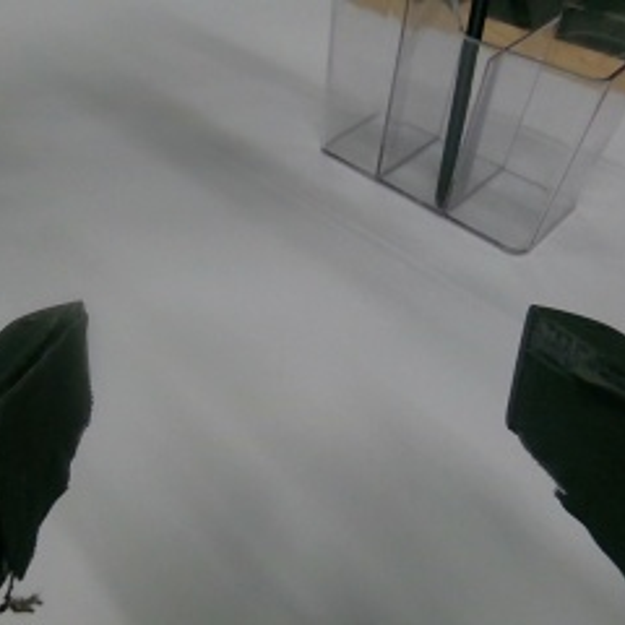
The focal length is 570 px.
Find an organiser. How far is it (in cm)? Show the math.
Position in the image: (391, 76)
Endpoints: (326, 126), (615, 126)
Apparent size = 615 - 326 = 289 px
Actual size ≈ 13.3 cm
Depth = focal length * actual size / apparent size = 570 * 13.3 / 289 = 26.2 cm
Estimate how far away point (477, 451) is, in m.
0.199
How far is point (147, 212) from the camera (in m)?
0.291
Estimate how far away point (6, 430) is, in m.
0.068
